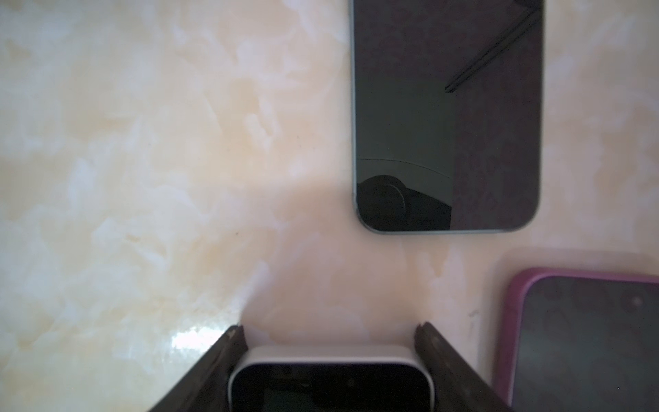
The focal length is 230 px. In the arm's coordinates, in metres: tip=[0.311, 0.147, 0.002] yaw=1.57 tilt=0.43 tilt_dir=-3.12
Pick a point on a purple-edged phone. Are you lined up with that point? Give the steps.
Purple-edged phone: at (577, 359)
Where the gripper would land: (325, 338)
Offset right in the image ~ 0.089 m
Offset up in the image ~ 0.001 m
Image right, in the arm's axes = (cos(yaw), sin(yaw)) = (cos(1.57), sin(1.57)) = (0.001, 1.000)
Image up, in the arm's axes = (-sin(yaw), cos(yaw)) = (-1.000, 0.001)
Move = offset right * image right + offset up * image up = 0.089 * (0.001, 1.000) + 0.001 * (-1.000, 0.001) = (-0.001, 0.089) m
Target = tip + move = (0.311, 0.147) + (-0.001, 0.089) = (0.310, 0.236) m
Length of the move = sqrt((-0.001)**2 + 0.089**2) = 0.089 m
Lined up (within 0.02 m)? 0.089 >= 0.02, so no
